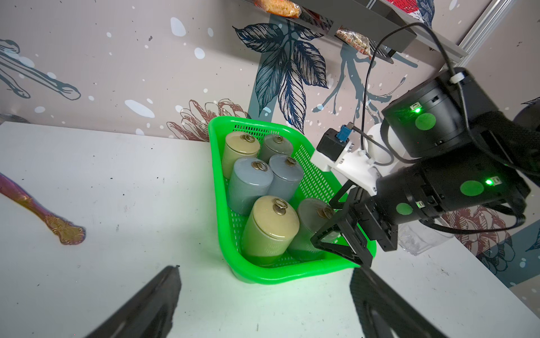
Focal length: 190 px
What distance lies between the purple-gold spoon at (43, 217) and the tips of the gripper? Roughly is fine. About 38 cm straight-line.
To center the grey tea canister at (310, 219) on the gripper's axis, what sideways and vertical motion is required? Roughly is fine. Aligning the claw with the grey tea canister at (310, 219) in gripper coordinates takes 7 cm right and 13 cm down.
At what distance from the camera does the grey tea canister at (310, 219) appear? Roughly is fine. It's about 31 cm away.
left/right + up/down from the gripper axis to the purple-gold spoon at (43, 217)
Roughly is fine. To center the purple-gold spoon at (43, 217) on the tool axis, the gripper moves 33 cm left and 10 cm down.
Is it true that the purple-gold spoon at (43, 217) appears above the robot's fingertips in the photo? Yes.
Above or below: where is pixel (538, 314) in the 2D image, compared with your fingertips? In the 2D image, pixel (538, 314) is below the fingertips.
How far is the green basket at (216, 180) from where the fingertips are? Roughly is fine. The fingertips are 22 cm from the green basket at (216, 180).
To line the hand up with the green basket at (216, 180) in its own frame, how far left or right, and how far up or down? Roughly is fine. In gripper coordinates, pointing the fingers straight at the green basket at (216, 180) calls for a shift of 8 cm left and 7 cm down.
